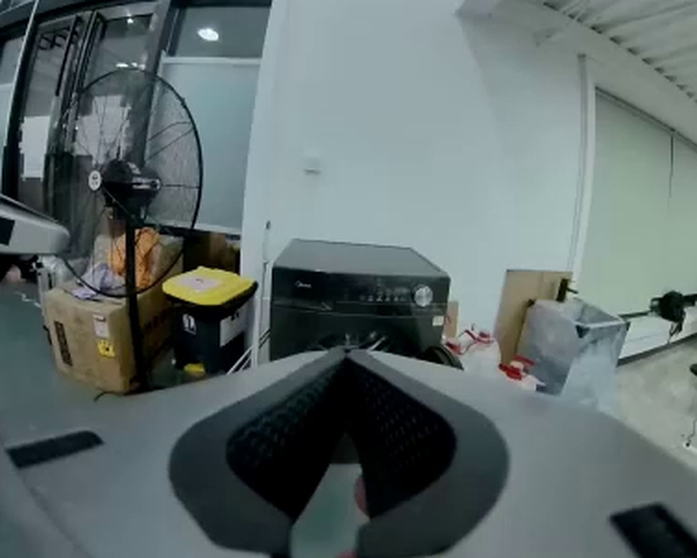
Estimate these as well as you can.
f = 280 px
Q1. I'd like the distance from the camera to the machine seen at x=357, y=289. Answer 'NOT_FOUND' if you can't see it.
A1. 0.87 meters

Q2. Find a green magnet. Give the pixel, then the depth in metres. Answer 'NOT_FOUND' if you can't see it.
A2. NOT_FOUND

